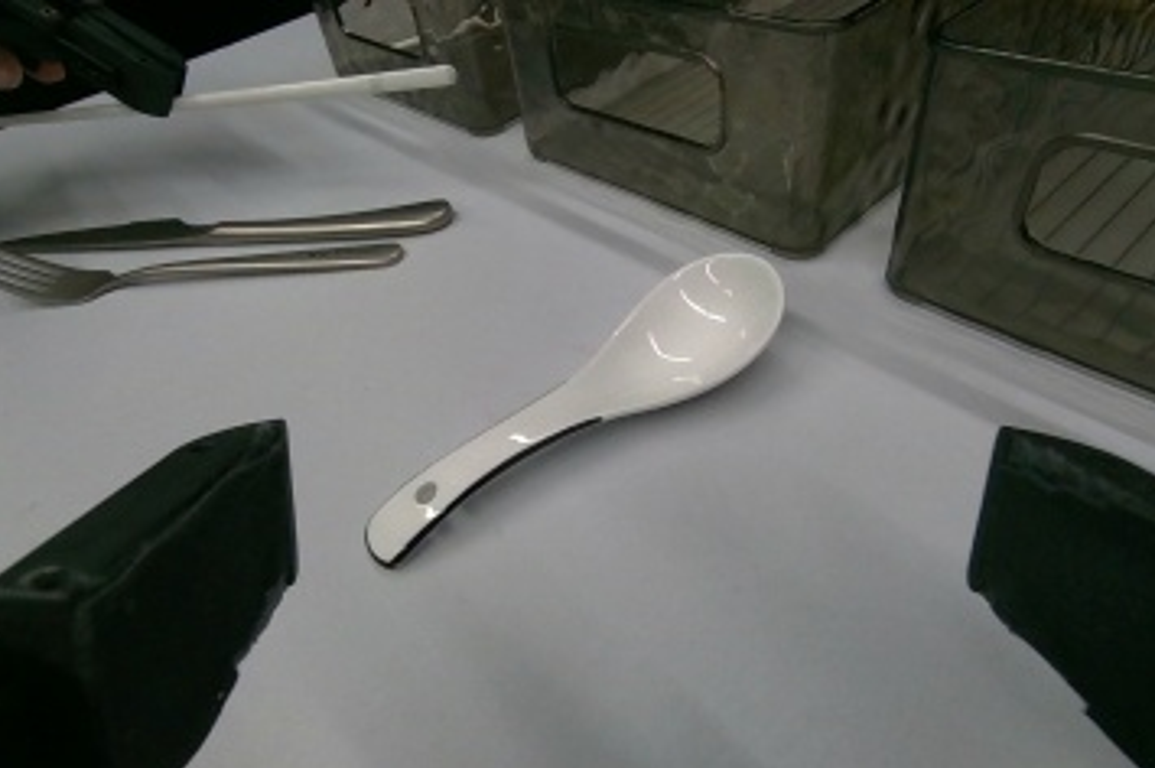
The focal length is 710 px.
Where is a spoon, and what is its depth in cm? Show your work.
Position in the image: (694, 333)
Endpoints: (368, 548), (777, 275)
Size in pixels = sqrt((777 - 368)^2 + (548 - 275)^2) = 492 px
Physical size: about 13.5 cm
Distance = focal length * physical size / size in pixels = 710 * 13.5 / 492 = 19.5 cm
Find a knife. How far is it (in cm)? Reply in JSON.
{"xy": [418, 219], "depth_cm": 29.0}
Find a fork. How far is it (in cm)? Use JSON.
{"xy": [50, 284], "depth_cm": 30.2}
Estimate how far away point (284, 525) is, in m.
0.08
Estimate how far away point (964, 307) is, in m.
0.20
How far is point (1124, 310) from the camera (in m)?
0.17
